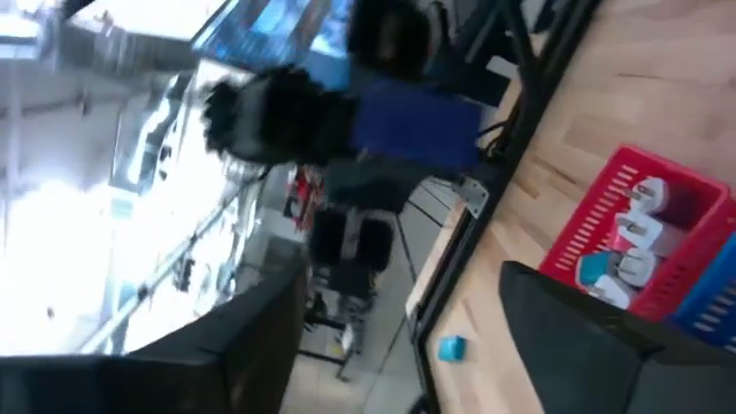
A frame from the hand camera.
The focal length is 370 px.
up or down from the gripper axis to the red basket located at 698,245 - down
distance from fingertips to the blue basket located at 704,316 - 0.24 metres
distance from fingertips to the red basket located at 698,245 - 0.25 metres
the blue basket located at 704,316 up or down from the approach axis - down
